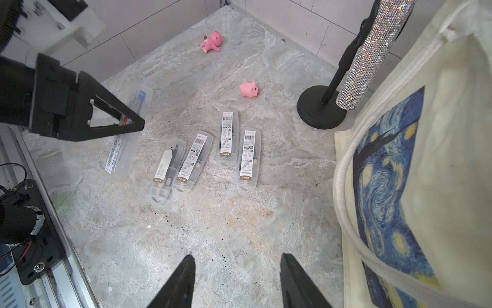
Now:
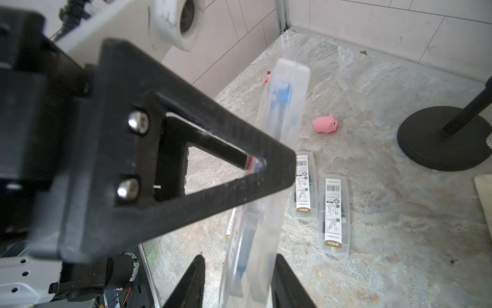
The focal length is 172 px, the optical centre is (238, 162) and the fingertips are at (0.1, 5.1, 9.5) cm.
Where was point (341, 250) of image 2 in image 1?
[251, 182]
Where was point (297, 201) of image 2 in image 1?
[221, 148]
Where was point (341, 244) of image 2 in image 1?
[251, 177]
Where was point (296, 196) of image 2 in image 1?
[221, 144]
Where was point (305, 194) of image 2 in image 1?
[228, 142]
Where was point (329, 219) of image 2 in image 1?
[244, 160]
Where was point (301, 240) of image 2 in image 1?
[223, 179]
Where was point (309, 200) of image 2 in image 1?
[231, 147]
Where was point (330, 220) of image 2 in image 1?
[245, 161]
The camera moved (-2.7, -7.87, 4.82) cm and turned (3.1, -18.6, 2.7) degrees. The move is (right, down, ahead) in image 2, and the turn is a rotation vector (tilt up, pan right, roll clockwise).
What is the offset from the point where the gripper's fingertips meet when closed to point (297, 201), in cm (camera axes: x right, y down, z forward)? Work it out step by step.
Same point in image 1: (221, 148)
Lens distortion: small, but non-square pixels can throw off triangulation
Depth ≈ 33.1 cm
Right of the camera ≈ 11.4 cm
Down from the camera ≈ 6.9 cm
Offset = (right, down, depth) − fingertips = (11.4, 6.9, 33.1) − (0.1, 5.1, 9.5) = (11.3, 1.8, 23.6) cm
Between the fingers? no
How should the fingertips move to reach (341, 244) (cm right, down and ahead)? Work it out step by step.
Same point in image 1: (251, 177)
Lens distortion: small, but non-square pixels can throw off triangulation
Depth ≈ 28.2 cm
Right of the camera ≈ 17.0 cm
Down from the camera ≈ 12.5 cm
Offset = (right, down, depth) − fingertips = (17.0, 12.5, 28.2) − (0.1, 5.1, 9.5) = (16.9, 7.4, 18.7) cm
Between the fingers? no
